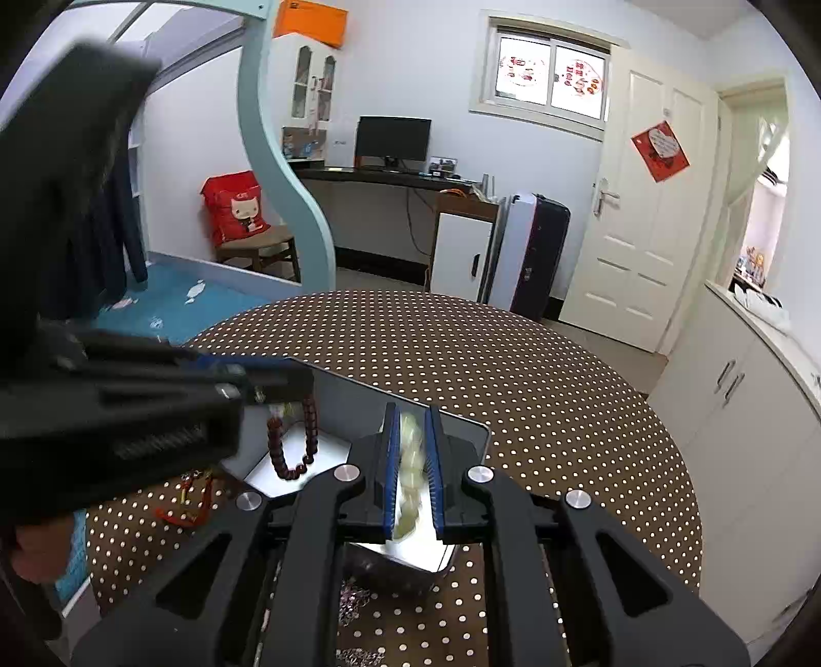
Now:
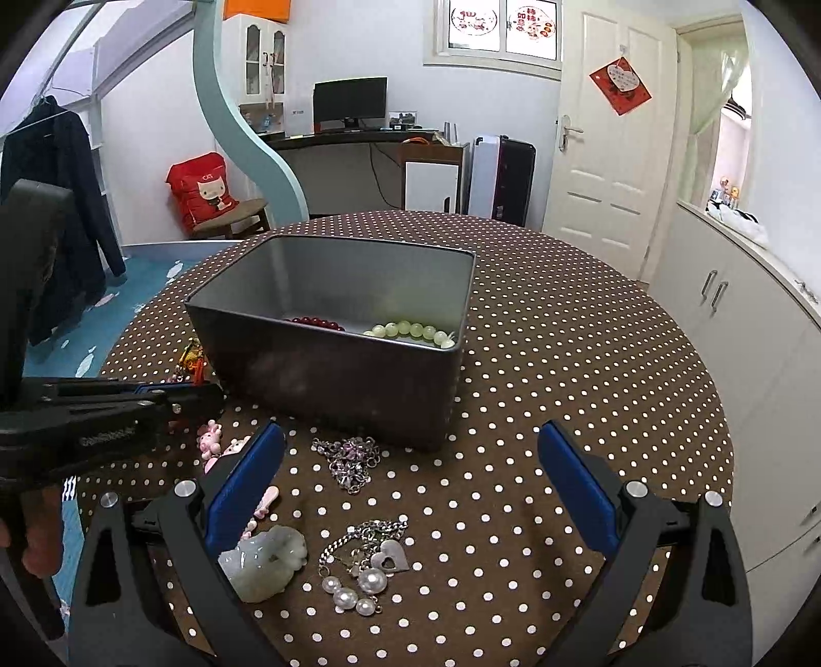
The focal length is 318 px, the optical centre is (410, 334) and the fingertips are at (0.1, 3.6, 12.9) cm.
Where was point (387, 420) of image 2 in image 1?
[380, 574]
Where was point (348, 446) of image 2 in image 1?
[342, 586]
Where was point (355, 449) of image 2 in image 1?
[348, 595]
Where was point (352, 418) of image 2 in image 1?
[348, 569]
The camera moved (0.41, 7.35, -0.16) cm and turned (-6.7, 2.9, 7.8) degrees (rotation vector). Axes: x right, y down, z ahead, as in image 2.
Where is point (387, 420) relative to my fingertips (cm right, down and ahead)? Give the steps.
Same point in image 1: (380, 574)
Lens distortion: too large to triangulate
Depth ~ 14.5 cm
Right of the camera ~ -1.1 cm
Down from the camera ~ 4.1 cm
Offset = (right, down, depth) - fingertips = (-1.1, 4.1, 14.5) - (0.1, 3.6, 12.9) = (-1.2, 0.5, 1.6) cm
Between the fingers? maybe
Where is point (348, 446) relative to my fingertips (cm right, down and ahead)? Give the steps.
Same point in image 1: (342, 586)
Lens distortion: too large to triangulate
Depth ~ 14.9 cm
Right of the camera ~ -3.1 cm
Down from the camera ~ 5.5 cm
Offset = (right, down, depth) - fingertips = (-3.1, 5.5, 14.9) - (0.1, 3.6, 12.9) = (-3.2, 1.9, 2.0) cm
Between the fingers? no
